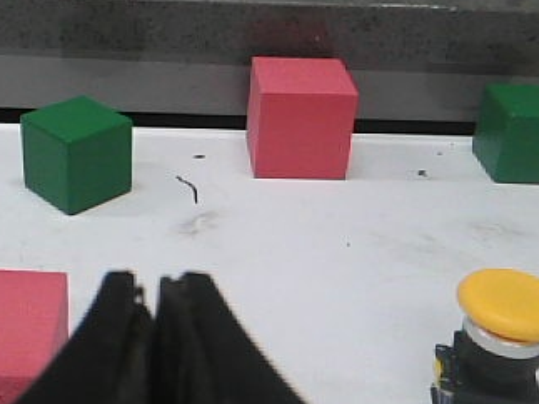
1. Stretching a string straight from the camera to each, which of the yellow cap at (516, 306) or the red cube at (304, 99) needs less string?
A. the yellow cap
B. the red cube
A
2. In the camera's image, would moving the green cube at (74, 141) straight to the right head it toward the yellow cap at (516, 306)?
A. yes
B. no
A
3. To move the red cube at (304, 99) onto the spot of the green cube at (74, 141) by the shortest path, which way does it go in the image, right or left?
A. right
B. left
B
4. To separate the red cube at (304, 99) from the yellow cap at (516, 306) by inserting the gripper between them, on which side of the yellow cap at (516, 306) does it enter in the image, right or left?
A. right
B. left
B
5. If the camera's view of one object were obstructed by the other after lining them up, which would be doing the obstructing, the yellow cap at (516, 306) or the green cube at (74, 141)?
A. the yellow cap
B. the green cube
A
